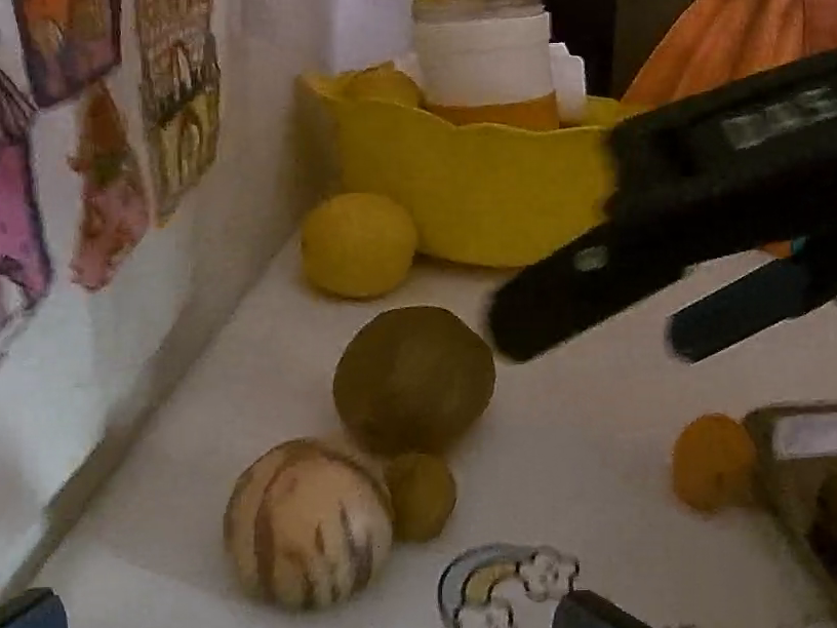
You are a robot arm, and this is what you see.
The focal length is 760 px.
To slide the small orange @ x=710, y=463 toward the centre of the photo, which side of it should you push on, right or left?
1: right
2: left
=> 1
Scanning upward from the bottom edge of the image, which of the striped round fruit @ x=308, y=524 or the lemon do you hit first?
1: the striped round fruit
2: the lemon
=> 1
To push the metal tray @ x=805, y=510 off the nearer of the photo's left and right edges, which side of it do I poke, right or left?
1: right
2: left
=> 2
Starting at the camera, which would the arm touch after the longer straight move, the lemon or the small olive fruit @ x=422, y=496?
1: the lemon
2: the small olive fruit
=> 1
